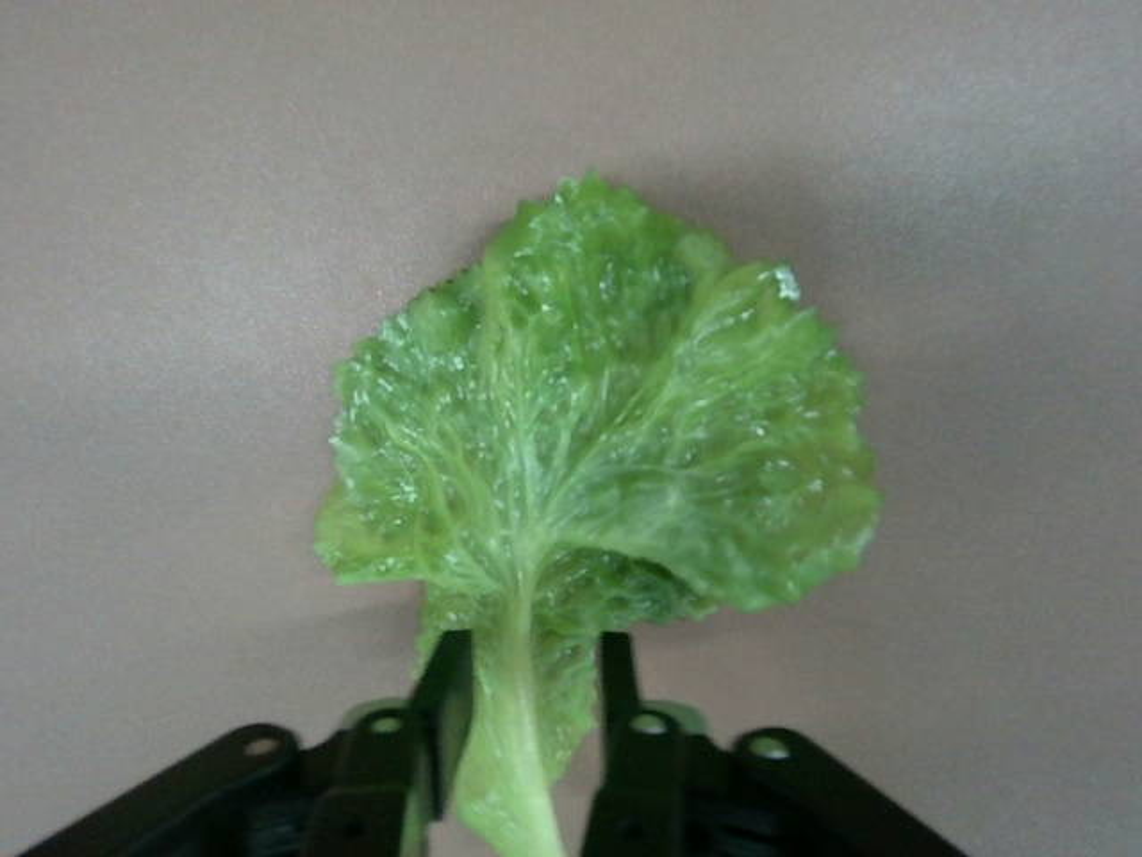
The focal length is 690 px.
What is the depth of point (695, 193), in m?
0.161
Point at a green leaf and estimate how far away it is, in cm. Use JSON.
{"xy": [598, 431], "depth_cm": 15.8}
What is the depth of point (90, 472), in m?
0.176
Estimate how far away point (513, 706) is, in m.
0.167
